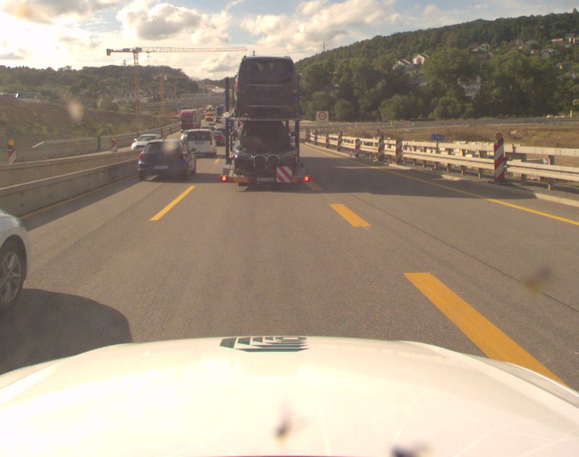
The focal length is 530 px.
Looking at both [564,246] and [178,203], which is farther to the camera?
[178,203]

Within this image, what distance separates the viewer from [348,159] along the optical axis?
3038 centimetres

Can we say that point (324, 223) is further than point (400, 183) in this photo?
No

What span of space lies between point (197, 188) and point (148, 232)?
22.5ft

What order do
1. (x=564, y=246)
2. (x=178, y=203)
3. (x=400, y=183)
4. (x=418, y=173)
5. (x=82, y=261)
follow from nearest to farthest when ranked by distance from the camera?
(x=82, y=261) < (x=564, y=246) < (x=178, y=203) < (x=400, y=183) < (x=418, y=173)

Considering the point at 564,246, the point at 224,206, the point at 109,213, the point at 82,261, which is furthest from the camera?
the point at 224,206

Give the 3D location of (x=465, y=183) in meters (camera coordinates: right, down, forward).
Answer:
(5.27, -1.37, 16.40)

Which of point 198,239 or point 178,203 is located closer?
point 198,239

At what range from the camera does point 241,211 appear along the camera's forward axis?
35.4 ft

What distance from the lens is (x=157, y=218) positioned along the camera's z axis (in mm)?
9985

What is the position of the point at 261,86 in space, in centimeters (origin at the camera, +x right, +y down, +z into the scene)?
(-81, -398, 1466)

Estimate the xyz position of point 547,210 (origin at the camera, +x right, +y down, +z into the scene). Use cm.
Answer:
(500, -39, 1079)

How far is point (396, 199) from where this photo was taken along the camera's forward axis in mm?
12518

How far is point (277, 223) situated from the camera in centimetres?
943

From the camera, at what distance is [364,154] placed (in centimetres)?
3411

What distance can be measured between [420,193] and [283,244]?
7172mm

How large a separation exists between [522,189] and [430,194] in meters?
2.38

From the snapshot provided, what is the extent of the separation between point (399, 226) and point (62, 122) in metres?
58.2

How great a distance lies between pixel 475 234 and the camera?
8344 mm

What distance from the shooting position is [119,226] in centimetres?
913

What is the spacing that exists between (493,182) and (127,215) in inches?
415

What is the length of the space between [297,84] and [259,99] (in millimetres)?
3236

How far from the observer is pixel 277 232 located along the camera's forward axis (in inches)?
335
